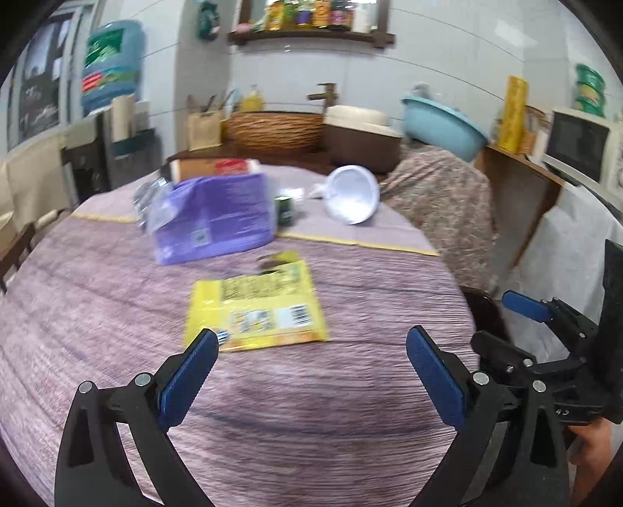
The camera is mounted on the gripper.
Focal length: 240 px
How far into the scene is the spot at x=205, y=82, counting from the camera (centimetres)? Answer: around 74.8 centimetres
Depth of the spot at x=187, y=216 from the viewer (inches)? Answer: around 9.8 inches
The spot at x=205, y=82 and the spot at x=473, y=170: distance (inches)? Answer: around 43.3 inches
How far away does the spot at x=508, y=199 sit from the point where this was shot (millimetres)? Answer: around 817 millimetres
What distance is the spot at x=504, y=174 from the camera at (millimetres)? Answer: around 844 millimetres
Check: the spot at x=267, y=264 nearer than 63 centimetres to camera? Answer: yep
